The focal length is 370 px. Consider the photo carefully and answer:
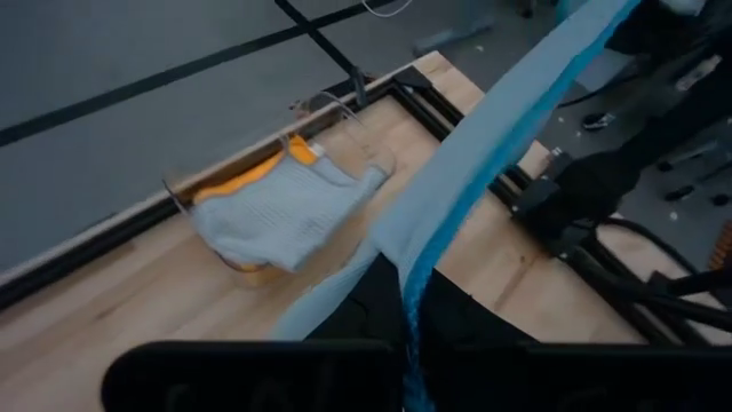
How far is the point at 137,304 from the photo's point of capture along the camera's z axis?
433mm

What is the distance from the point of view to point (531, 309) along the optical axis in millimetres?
563

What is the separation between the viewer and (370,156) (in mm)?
622

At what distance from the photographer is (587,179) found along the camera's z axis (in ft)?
1.68

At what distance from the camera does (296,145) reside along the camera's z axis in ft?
1.84

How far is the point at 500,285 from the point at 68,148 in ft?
5.19

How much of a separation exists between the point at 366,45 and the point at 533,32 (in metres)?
1.24

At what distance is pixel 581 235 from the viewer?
23.67 inches

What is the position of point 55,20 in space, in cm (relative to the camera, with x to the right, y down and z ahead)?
(-138.0, -83.3, 161.5)

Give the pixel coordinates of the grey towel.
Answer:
[286,212]

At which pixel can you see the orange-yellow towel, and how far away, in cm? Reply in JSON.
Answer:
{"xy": [247, 177], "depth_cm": 52.0}

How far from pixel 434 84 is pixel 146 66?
146.5 cm

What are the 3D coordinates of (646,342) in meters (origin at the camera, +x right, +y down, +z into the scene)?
(0.445, 0.214, 0.586)

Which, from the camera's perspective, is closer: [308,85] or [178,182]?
[178,182]

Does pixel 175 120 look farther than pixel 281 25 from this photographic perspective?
No

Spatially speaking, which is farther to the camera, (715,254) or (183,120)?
(715,254)

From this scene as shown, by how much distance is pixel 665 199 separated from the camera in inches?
77.91

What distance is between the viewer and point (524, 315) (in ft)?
1.82

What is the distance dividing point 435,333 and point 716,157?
2.82 metres
